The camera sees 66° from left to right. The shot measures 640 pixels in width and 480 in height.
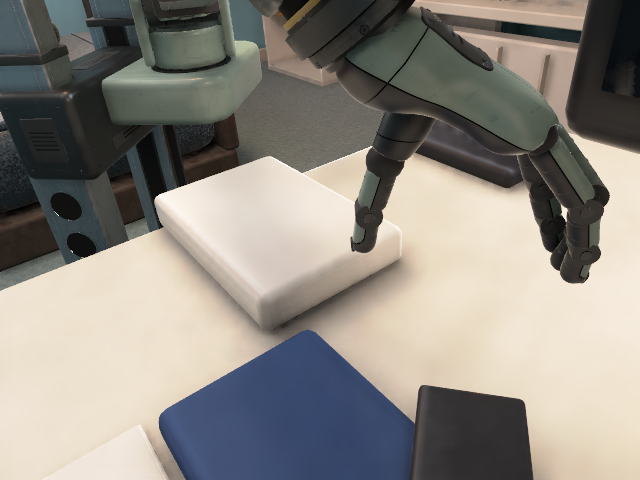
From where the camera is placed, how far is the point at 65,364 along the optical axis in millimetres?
496

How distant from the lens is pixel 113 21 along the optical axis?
1121mm

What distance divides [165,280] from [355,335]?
0.825ft

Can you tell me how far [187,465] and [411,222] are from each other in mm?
427

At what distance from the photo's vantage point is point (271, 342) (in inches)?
19.75

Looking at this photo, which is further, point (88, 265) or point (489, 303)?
point (88, 265)

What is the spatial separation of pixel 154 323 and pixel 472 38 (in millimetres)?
2703

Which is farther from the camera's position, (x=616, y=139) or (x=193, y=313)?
(x=193, y=313)

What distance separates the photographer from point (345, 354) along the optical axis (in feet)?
1.579

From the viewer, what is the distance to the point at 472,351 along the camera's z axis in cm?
47.3

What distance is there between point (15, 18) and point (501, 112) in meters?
0.882

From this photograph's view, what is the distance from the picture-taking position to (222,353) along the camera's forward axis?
1.620 feet

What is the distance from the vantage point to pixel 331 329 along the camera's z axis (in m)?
0.511

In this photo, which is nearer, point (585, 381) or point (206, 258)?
point (585, 381)

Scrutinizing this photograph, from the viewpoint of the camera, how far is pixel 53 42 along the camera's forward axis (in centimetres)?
86.4

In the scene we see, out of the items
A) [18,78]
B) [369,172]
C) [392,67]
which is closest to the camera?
[392,67]

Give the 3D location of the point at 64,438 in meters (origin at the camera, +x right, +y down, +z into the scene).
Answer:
(-0.221, 0.171, 0.424)

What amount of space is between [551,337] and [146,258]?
488mm

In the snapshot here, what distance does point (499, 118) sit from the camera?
0.713 ft

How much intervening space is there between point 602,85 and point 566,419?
267 mm

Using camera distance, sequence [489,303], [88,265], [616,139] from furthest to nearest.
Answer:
[88,265], [489,303], [616,139]

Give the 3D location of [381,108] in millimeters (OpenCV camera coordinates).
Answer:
(28, -60, 224)

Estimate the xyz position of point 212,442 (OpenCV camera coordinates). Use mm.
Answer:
(-81, 153, 371)
